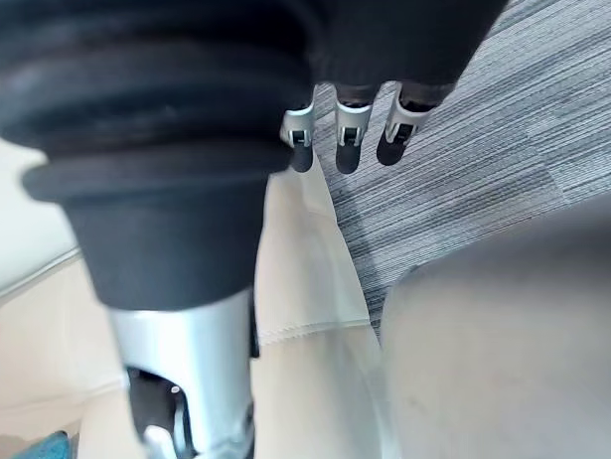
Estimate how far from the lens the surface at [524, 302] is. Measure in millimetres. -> 123 millimetres
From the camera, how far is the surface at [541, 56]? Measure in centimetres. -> 53.9 centimetres
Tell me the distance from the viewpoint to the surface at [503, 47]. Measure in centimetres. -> 57.2 centimetres
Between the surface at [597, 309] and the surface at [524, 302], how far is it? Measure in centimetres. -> 2.3 centimetres
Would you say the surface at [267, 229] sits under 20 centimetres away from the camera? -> no
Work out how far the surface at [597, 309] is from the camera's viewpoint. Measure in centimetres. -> 10.4 centimetres
